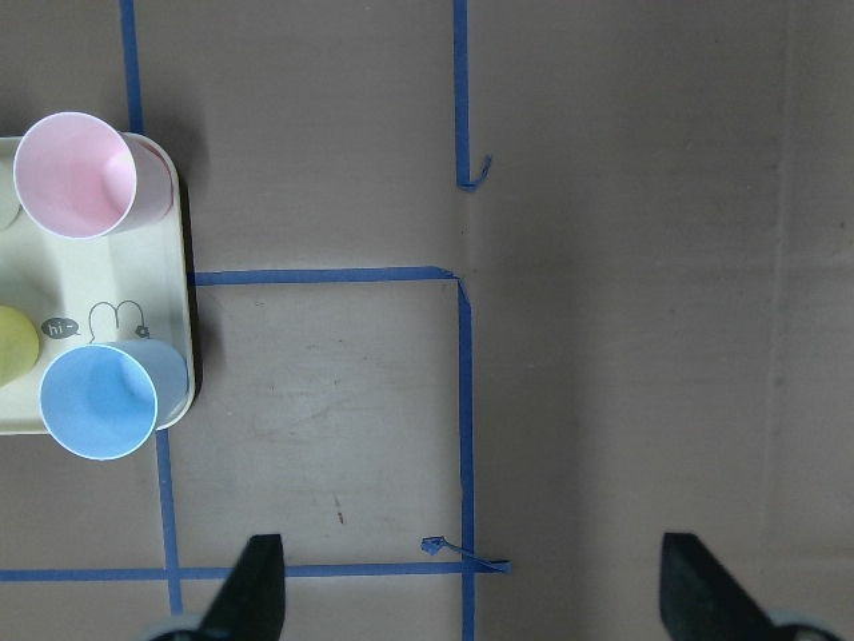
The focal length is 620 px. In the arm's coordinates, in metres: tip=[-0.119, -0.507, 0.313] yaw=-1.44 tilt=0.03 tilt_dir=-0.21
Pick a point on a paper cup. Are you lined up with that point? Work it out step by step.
Paper cup: at (87, 180)
Going straight down, the gripper lands at: (446, 360)
Gap right in the picture ≈ -0.257 m
Gap up in the picture ≈ 0.139 m
Picture right, in the arm's axes = (cos(yaw), sin(yaw)) = (cos(-1.44), sin(-1.44)) = (0.130, -0.991)
Picture up, in the arm's axes = (-sin(yaw), cos(yaw)) = (0.991, 0.130)
Move = gap right · picture right + gap up · picture up = -0.257 · (0.130, -0.991) + 0.139 · (0.991, 0.130) = (0.104, 0.273) m
Target = tip + move = (-0.119, -0.507) + (0.104, 0.273) = (-0.015, -0.234) m
Distance to move = √(0.104² + 0.273²) = 0.292 m
Lined up (within 0.02 m)? 0.292 ≥ 0.02, so no
